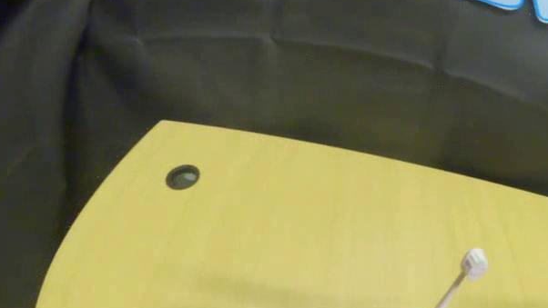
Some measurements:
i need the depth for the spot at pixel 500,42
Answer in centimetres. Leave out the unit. 39.5
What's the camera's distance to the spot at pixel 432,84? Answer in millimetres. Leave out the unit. 496
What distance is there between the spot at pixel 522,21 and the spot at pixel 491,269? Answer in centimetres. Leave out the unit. 53.6
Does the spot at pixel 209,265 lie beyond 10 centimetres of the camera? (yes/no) Yes
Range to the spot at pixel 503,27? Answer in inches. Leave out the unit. 14.8
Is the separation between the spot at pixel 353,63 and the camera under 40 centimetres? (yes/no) No
